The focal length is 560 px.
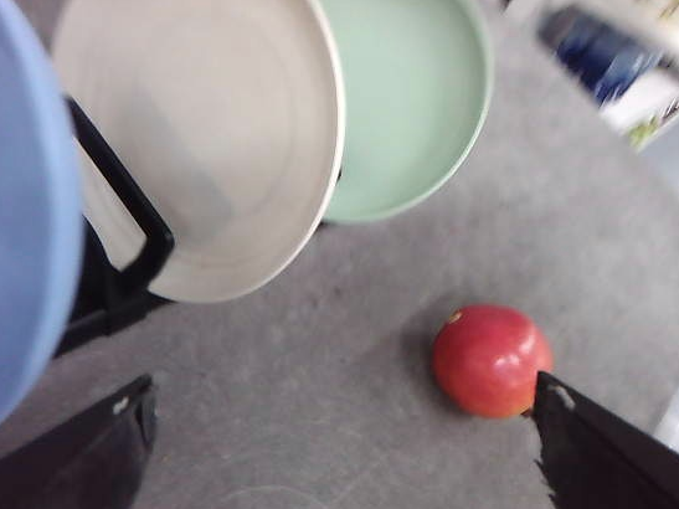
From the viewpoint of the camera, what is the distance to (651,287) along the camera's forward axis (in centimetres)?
64.5

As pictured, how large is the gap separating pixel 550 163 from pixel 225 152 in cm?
49.7

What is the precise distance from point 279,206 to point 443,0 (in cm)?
21.3

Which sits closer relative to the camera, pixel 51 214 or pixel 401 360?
pixel 51 214

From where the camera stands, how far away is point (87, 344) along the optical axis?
32.7cm

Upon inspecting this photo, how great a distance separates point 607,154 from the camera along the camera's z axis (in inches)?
30.71

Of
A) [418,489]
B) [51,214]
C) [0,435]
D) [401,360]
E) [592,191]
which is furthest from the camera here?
[592,191]

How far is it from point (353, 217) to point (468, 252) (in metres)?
0.161

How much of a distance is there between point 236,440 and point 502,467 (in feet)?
0.662

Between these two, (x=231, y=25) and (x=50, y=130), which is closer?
(x=50, y=130)

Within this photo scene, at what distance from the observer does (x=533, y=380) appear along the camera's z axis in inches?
15.11

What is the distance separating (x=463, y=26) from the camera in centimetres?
39.7

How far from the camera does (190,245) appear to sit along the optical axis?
338mm

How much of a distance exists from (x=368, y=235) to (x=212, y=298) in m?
0.199

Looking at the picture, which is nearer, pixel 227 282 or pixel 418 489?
pixel 227 282

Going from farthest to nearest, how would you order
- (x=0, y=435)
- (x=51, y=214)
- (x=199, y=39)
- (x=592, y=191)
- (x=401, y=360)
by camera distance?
1. (x=592, y=191)
2. (x=401, y=360)
3. (x=199, y=39)
4. (x=0, y=435)
5. (x=51, y=214)

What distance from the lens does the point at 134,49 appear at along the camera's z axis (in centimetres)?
34.0

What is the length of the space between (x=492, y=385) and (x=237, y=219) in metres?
0.202

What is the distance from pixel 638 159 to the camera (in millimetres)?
820

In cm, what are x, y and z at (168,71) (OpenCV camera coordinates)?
(-10.1, -10.8, 33.4)

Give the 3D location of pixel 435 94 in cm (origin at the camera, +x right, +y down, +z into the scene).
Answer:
(7.0, -11.8, 41.5)

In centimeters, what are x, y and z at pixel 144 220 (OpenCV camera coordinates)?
(-10.6, -1.9, 30.8)

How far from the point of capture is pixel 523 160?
66.9 cm
